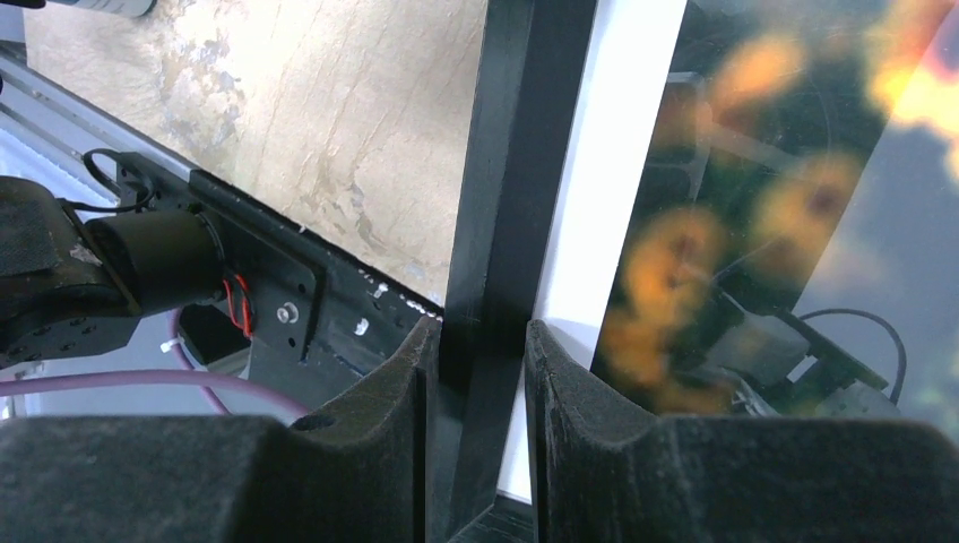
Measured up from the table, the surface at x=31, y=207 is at 0.10 m.
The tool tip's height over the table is 0.09 m.
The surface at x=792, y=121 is 0.04 m above the table.
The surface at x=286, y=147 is 0.00 m above the table.
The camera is 0.21 m above the table.
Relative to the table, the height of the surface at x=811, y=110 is 0.04 m.
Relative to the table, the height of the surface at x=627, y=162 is 0.07 m.
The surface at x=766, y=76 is 0.05 m above the table.
